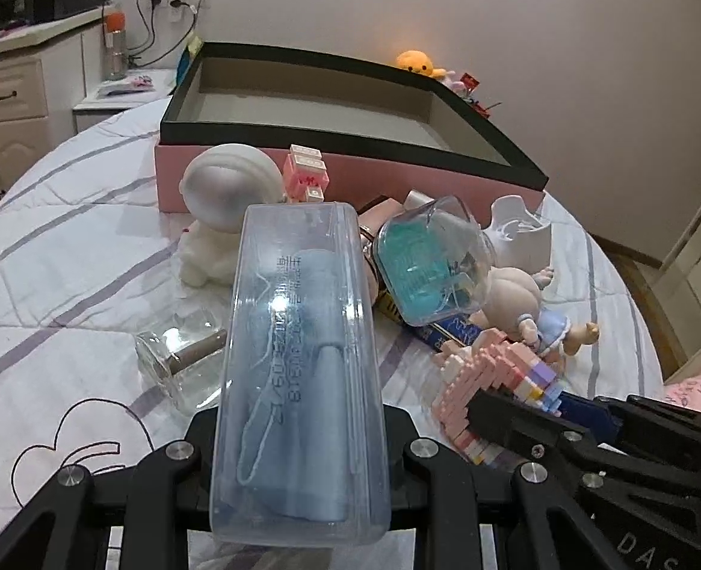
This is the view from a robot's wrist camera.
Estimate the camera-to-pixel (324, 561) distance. 4.1 inches
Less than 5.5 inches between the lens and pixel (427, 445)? Yep
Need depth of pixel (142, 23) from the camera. 37.4 inches
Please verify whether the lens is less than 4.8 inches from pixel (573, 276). Nope
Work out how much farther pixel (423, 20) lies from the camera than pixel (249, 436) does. 41.7 inches
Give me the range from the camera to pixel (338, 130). 13.4 inches
